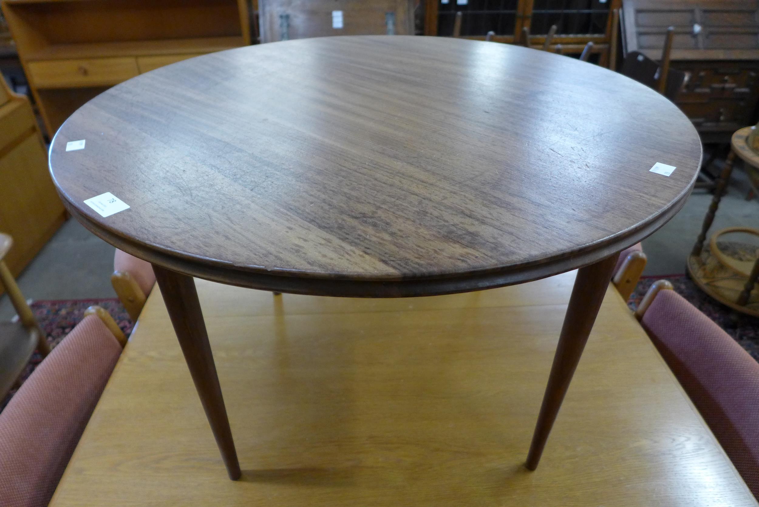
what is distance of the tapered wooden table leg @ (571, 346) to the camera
roughly 87.3 cm
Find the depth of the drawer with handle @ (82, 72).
roughly 239.4 cm
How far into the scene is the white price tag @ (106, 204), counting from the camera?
roughly 75.8 cm
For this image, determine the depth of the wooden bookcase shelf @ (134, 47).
roughly 255.3 cm
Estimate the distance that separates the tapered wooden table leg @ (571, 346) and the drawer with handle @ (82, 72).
roughly 224.8 cm
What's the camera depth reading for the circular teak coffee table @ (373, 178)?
roughly 81.9 cm
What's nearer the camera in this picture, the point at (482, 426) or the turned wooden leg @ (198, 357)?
the turned wooden leg @ (198, 357)
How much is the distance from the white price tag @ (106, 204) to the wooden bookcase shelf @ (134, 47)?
roughly 207.8 cm
